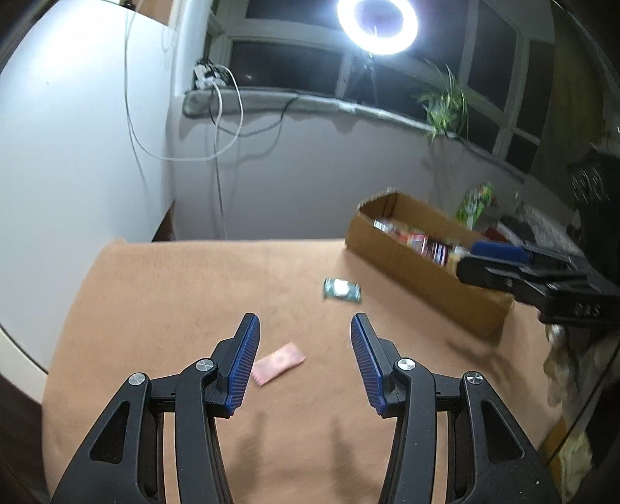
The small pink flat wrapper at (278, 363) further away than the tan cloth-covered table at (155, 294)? No
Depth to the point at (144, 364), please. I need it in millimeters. Around 165mm.
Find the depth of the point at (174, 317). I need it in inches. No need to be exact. Maybe 8in.
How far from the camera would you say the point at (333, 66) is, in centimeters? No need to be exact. Roughly 106cm.
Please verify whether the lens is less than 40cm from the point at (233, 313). Yes
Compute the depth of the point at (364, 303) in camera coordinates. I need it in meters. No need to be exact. Looks like 0.27m.
